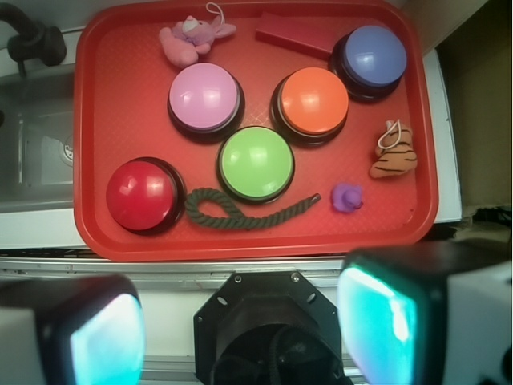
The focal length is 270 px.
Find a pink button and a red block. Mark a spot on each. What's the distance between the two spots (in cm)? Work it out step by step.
Pink button: at (204, 98), depth ≈ 26.7 cm
Red block: at (296, 38), depth ≈ 29.1 cm
Offset across the image ≈ 12.7 cm
Depth offset = 29.1 − 26.7 = 2.4 cm
Straight-line distance = √(offset across the image² + depth offset²) = √(12.7² + 2.4²) = 12.9 cm
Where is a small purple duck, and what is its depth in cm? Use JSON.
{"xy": [349, 198], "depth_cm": 28.8}
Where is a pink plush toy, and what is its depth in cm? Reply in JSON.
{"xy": [186, 42], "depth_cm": 27.8}
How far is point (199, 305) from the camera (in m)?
0.286
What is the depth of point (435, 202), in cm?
29.1
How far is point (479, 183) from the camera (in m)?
0.296
